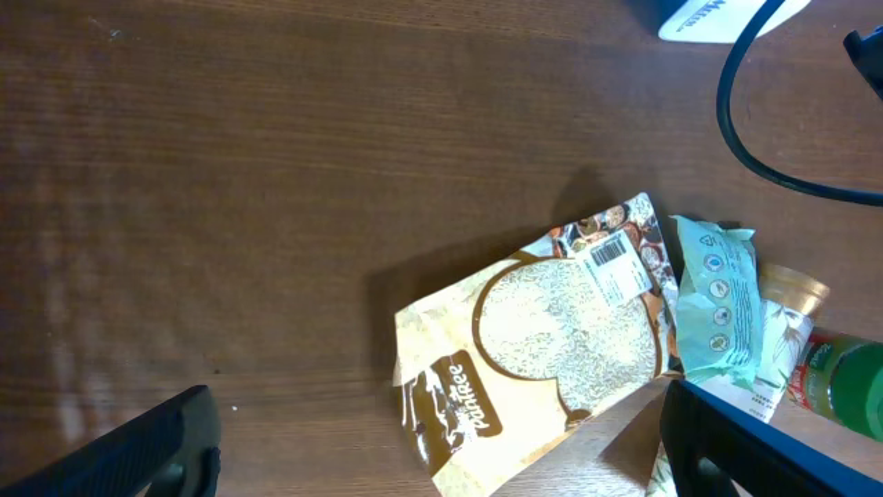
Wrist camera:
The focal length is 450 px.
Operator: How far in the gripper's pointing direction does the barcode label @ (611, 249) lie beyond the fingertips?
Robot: 22.8 centimeters
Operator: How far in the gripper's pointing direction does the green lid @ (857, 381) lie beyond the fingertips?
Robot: 16.1 centimeters
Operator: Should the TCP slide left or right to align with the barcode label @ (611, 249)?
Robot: right
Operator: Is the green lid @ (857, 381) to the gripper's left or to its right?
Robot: right
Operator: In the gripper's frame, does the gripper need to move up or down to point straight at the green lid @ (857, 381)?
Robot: down
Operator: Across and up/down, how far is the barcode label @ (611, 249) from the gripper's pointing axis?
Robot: right: 12.5 centimeters, down: 7.4 centimeters
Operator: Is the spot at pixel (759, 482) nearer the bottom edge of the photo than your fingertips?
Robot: yes
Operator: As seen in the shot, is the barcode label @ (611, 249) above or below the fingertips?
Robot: above
